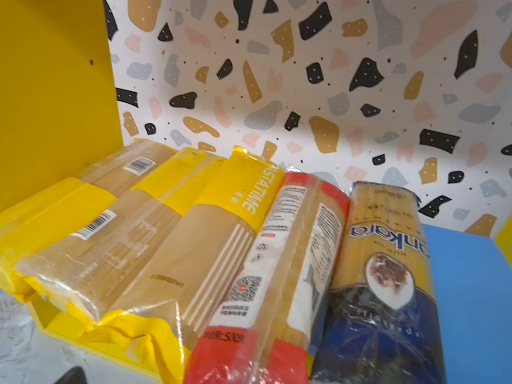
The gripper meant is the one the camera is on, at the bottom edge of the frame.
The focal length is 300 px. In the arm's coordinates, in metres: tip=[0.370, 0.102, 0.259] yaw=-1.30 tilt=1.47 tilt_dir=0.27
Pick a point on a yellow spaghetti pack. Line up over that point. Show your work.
Yellow spaghetti pack: at (154, 323)
Where the gripper would land: below the picture
Offset right in the picture ≈ -0.045 m
Offset up in the picture ≈ 0.072 m
Picture right, in the arm's axes = (cos(yaw), sin(yaw)) = (cos(-1.30), sin(-1.30)) = (0.267, -0.964)
Picture up, in the arm's axes = (-sin(yaw), cos(yaw)) = (0.964, 0.267)
Move = offset right * picture right + offset up * picture up = -0.045 * (0.267, -0.964) + 0.072 * (0.964, 0.267) = (0.057, 0.063) m
Goal = tip + move = (0.370, 0.102) + (0.057, 0.063) = (0.427, 0.165) m
Length of the move = sqrt(0.057^2 + 0.063^2) = 0.085 m
Lined up to begin with (within 0.02 m)? 0.085 >= 0.02, so no
